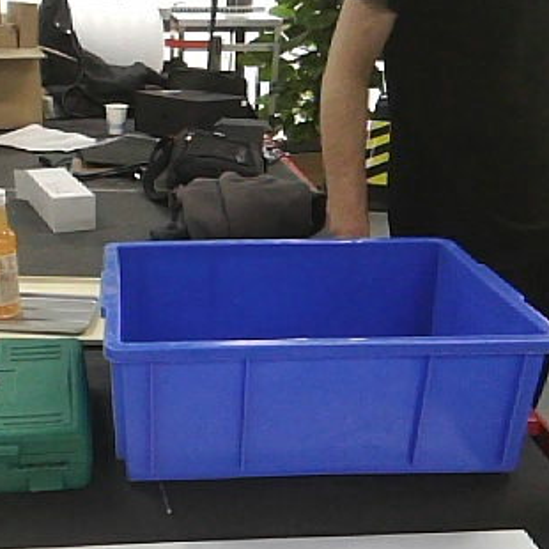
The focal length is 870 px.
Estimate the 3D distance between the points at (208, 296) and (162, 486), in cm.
35.1
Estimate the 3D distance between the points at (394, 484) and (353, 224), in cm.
50.5
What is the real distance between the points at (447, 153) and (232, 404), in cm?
69.2
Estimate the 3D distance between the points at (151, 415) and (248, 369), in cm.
11.5
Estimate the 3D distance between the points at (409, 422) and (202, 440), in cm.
22.5
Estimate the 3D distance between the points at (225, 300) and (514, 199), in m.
0.52
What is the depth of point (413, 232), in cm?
141.3
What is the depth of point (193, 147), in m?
2.08
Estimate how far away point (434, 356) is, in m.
0.90
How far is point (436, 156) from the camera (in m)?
1.36
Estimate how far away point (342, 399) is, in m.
0.92
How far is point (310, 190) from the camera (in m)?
1.65
